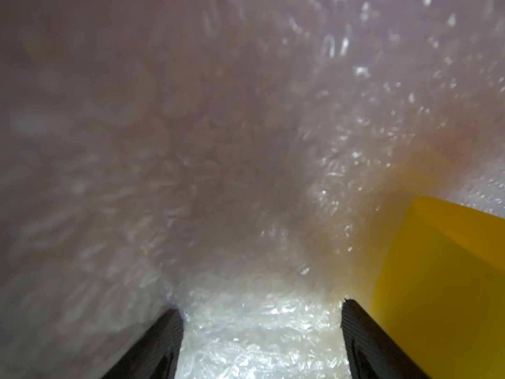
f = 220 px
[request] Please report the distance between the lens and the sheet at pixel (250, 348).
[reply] 0.107 metres
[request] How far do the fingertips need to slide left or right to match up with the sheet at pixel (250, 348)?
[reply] left by 0.006 metres
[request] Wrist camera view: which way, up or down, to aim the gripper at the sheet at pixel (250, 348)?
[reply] down
